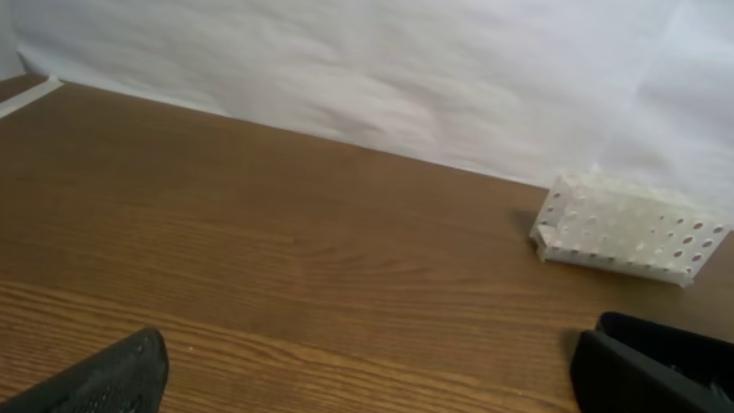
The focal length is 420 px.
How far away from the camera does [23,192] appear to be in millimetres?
395

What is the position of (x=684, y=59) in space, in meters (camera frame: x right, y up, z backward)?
(0.411, 0.190, -0.533)

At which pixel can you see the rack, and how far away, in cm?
(626, 227), 44.3 cm

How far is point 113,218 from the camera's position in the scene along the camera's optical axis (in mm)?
388

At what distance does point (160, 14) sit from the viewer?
1.899 feet

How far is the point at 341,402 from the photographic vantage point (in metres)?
0.275

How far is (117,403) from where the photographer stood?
3.23 inches

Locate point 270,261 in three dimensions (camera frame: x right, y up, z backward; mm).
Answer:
(-87, -50, -378)

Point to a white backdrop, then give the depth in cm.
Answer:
(413,46), 55.7 cm

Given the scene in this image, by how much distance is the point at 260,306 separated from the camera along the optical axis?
13.00 inches

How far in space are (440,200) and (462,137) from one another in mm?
127

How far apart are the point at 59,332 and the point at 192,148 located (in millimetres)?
301

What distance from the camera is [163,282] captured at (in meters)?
0.333

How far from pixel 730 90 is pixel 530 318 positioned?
44.9 cm

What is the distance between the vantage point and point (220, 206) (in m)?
0.435

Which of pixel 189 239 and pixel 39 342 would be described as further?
pixel 189 239

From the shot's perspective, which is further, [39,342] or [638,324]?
[638,324]

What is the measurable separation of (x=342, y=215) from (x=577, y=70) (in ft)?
1.227

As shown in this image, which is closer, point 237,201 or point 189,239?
point 189,239
